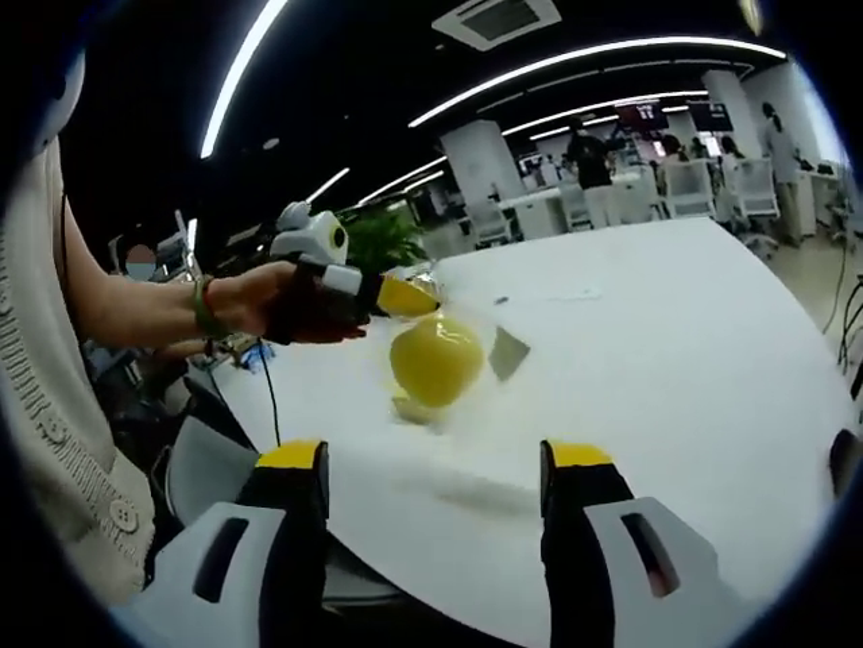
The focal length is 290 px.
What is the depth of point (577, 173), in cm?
234.2
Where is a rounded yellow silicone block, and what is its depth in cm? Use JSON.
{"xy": [436, 359], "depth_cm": 24.0}
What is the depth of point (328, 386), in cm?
63.7
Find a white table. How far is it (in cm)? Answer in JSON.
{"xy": [674, 351], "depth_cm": 29.4}
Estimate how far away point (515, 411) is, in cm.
35.4
